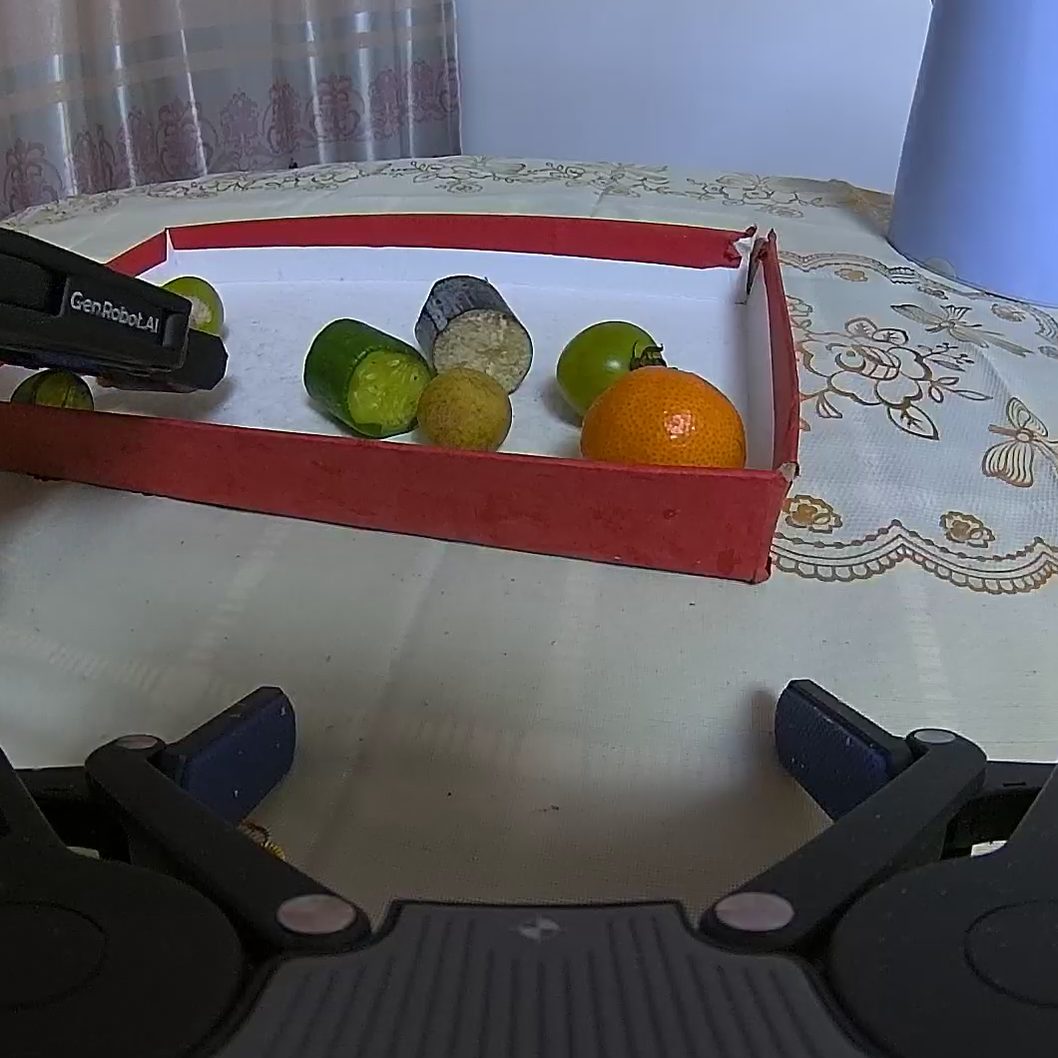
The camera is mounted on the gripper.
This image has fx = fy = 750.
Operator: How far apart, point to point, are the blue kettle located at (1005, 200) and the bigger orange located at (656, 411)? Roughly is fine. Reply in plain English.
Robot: It's about 35 cm.
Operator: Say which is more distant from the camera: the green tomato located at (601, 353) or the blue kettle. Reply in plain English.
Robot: the blue kettle
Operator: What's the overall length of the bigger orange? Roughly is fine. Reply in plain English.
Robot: It's about 4 cm long.
